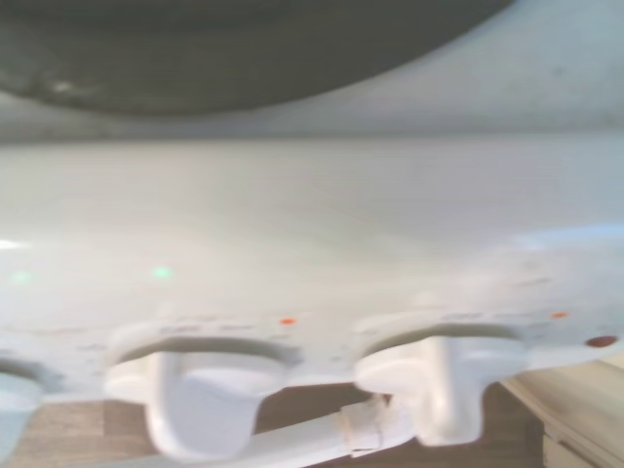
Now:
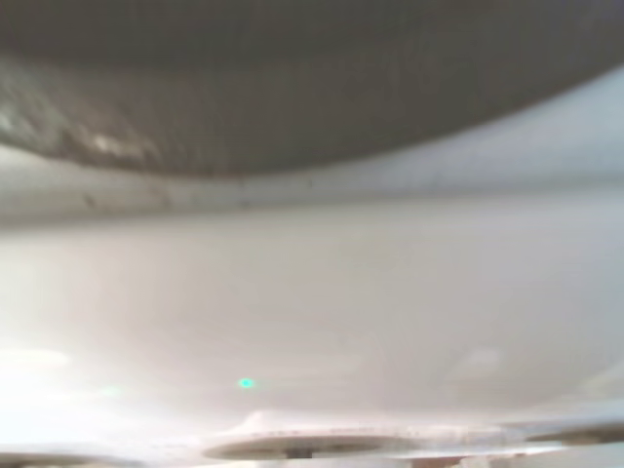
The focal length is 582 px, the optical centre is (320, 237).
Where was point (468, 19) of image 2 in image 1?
[317, 21]
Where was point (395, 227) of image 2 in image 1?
[266, 158]
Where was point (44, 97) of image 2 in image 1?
[16, 52]
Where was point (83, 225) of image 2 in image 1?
[40, 147]
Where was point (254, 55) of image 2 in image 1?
[172, 33]
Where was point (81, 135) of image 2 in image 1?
[42, 81]
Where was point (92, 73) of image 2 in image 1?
[53, 38]
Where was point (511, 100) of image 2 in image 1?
[345, 78]
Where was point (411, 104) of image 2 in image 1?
[279, 75]
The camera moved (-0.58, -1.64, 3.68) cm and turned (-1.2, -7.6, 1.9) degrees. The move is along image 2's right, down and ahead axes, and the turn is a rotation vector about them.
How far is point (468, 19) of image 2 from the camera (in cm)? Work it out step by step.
In image 1: (317, 21)
Lens distortion: small
Corrected for the turn = (317, 21) rotated by (1.2, 7.6, -1.9) degrees = (387, 4)
Shift in x = 387 - 468 = -81 px
Pixels from centre = 387 - 320 = 67 px
Depth = (focal length * move right - pixels from centre * move ahead) / shift = (582 * (-0.58) - 67 * 3.68) / (-81) = (-337.56 - 246.56) / (-81) = -584.12 / (-81) = 7.2 cm
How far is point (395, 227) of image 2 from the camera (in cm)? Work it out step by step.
In image 1: (266, 158)
Lens distortion: small
Corrected for the turn = (266, 158) rotated by (1.2, 7.6, -1.9) degrees = (341, 146)
Shift in y = 146 - 227 = -81 px
Pixels from centre = 146 - 237 = -91 px
Depth = (focal length * move down - pixels from centre * move ahead) / shift = (582 * (-1.64) - (-91) * 3.68) / (-81) = (-954.48 - (-334.88)) / (-81) = -619.6 / (-81) = 7.6 cm
